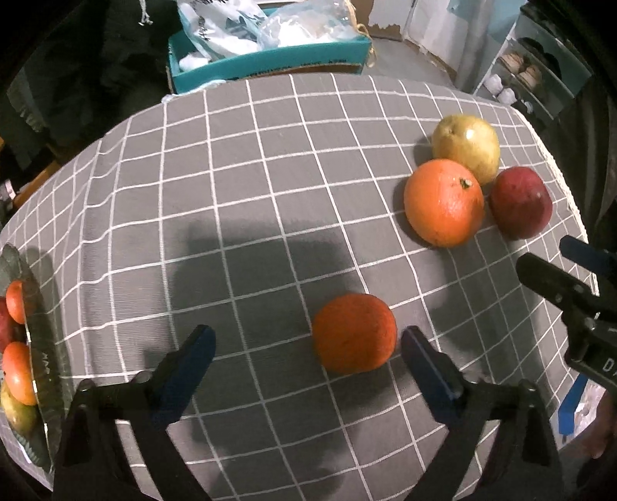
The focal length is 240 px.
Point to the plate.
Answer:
(38, 389)

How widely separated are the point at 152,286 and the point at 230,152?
113 millimetres

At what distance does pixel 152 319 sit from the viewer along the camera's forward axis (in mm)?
117

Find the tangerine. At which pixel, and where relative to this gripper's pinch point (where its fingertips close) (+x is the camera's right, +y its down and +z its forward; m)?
(353, 333), offset (0.021, -0.002, -0.030)

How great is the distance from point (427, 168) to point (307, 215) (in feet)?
0.29

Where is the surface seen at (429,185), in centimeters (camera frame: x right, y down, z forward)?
(7.7, -4.7, 13.0)

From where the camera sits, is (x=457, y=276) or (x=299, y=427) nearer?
(x=299, y=427)

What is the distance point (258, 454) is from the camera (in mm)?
104

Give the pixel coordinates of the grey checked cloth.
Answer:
(270,185)

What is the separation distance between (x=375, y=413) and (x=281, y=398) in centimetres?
6.0

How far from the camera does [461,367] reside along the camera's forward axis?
5.20 inches

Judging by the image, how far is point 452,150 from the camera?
138 millimetres

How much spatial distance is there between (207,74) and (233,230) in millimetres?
287

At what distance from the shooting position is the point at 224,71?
0.25m

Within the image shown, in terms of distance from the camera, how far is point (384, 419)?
11.9cm

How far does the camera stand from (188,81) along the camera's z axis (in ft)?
0.79

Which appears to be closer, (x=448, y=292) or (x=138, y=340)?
(x=138, y=340)

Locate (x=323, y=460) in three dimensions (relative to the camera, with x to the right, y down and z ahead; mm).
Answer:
(10, 123, 106)

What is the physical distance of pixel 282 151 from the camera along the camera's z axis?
17.0cm

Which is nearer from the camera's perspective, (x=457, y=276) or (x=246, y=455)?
(x=246, y=455)
